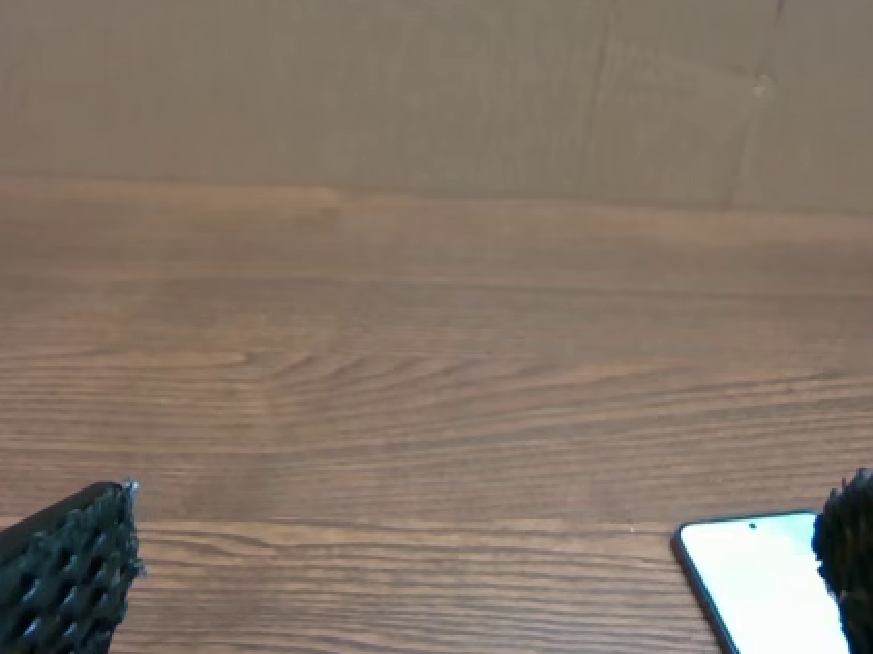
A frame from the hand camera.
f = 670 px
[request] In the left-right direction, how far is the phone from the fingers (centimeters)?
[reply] right: 12.4
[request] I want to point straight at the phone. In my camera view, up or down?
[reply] down
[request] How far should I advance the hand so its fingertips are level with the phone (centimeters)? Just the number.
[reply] 13.8
